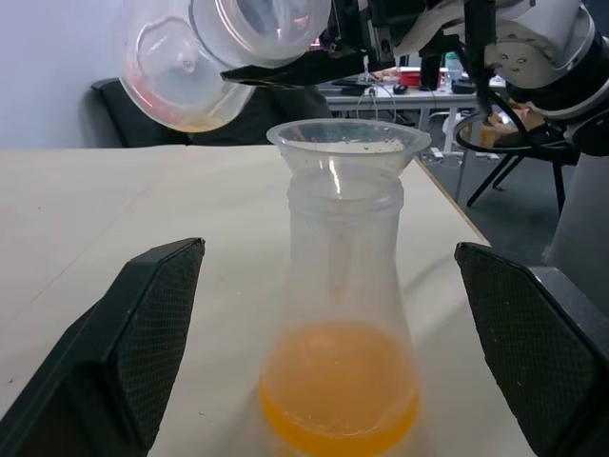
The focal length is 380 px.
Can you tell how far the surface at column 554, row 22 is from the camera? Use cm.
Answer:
Approximately 22.7 centimeters.
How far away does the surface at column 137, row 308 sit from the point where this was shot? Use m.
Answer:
Approximately 0.063 meters.
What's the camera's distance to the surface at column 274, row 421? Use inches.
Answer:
Approximately 7.0 inches.
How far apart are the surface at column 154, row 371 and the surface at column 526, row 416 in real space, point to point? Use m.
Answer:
Approximately 0.070 meters.
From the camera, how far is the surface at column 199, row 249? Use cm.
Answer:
Approximately 9.9 centimeters.
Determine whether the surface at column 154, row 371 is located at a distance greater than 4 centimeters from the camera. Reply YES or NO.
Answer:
YES.
